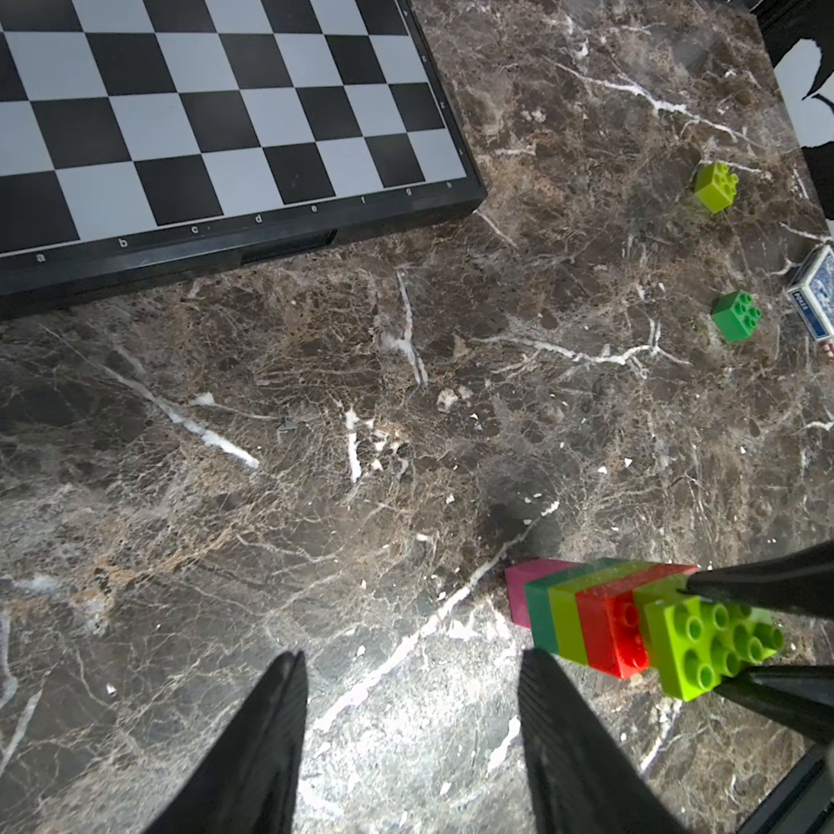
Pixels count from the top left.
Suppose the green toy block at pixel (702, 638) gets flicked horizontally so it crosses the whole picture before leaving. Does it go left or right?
Left
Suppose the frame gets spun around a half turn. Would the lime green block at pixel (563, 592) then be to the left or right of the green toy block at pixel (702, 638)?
Right
